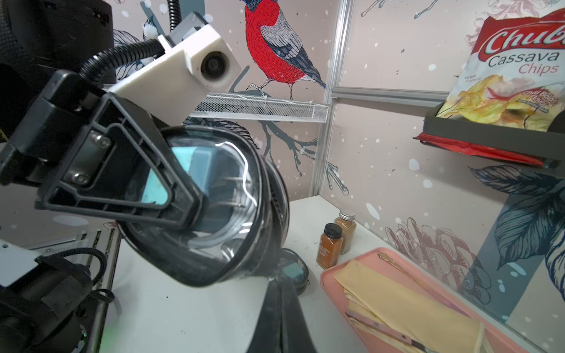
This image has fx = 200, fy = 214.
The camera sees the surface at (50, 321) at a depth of 9.7 in.
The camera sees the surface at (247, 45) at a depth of 23.4 in.
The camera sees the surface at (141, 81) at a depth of 5.2 in.
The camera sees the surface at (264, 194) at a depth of 3.7 in.
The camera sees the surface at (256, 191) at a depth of 3.8 in.
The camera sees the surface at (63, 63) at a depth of 5.6 in.
